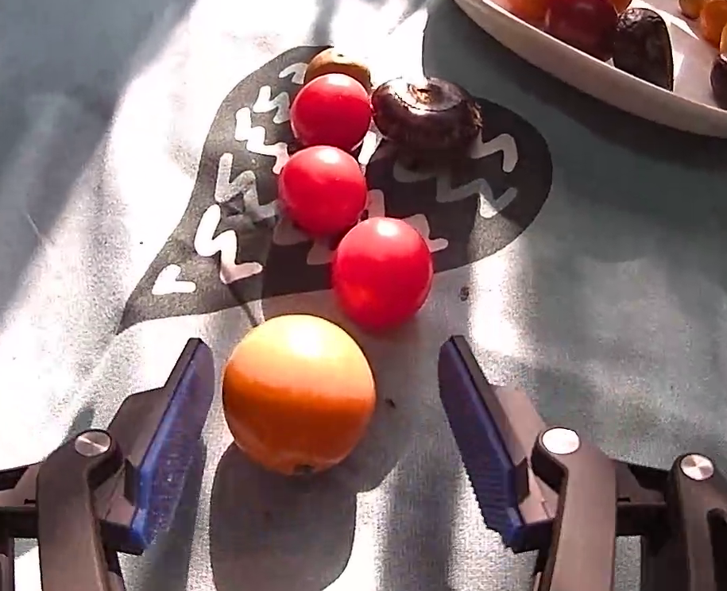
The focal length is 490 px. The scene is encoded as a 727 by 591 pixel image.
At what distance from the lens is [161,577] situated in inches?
4.19

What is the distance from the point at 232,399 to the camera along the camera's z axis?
0.355 feet

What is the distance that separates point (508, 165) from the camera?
0.179 meters

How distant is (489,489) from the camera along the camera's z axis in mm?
83

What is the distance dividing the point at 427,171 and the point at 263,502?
130 mm

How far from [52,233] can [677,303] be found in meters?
0.235

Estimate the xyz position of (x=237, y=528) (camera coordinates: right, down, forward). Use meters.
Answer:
(-0.032, 0.063, 0.116)

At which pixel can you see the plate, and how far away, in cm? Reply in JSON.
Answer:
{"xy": [638, 103], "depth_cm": 16.7}

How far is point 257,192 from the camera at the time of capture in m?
0.175

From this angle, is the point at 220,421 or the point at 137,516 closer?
the point at 137,516

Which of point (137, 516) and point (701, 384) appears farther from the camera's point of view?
point (701, 384)

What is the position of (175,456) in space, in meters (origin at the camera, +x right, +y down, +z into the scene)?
(-0.036, 0.032, 0.087)

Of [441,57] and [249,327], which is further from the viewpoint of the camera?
[441,57]

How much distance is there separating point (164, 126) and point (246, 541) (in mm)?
171

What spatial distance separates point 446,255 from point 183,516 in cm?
11.5

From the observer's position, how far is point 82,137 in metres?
0.191

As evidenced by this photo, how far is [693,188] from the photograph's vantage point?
17.4 cm

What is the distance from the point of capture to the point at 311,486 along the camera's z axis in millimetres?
123
